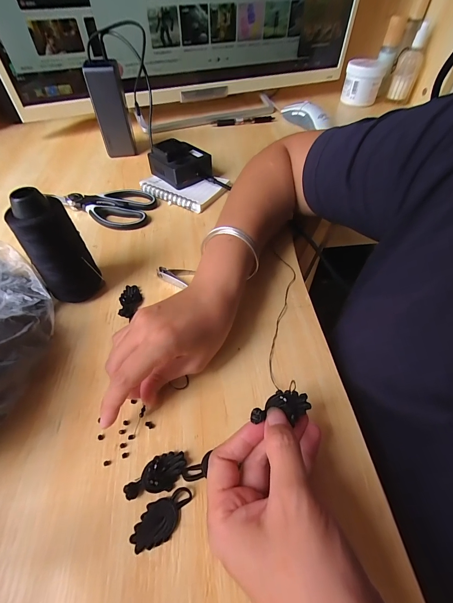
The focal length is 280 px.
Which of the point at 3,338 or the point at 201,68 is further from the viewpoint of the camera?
the point at 201,68

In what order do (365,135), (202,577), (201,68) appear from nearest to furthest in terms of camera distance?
(202,577) → (365,135) → (201,68)

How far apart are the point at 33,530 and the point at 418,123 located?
0.396 meters

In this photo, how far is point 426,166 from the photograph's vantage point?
0.683 feet

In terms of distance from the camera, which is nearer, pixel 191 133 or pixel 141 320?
pixel 141 320

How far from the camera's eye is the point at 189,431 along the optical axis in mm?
223

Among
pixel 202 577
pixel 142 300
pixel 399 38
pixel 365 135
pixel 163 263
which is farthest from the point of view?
pixel 399 38

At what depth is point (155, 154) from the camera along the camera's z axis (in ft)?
1.413

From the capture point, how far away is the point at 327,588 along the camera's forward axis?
4.61 inches

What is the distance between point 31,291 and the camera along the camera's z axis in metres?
0.264

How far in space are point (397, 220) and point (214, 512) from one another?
9.78 inches

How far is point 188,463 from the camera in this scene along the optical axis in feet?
0.686

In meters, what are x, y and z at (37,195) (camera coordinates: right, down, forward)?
(-0.157, -0.088, 0.235)

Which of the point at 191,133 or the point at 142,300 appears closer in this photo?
the point at 142,300

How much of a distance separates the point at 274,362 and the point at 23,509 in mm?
213

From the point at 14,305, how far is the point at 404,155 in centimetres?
34.8

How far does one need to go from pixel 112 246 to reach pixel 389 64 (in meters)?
0.804

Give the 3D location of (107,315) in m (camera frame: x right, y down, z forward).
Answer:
(-0.123, 0.015, 0.293)

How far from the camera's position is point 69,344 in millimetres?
273

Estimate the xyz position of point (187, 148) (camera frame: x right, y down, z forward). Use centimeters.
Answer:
(-6.2, -24.1, 44.5)

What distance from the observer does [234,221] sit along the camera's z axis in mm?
306

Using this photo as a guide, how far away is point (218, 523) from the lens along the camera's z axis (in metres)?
0.148

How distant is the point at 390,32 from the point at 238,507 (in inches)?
38.88
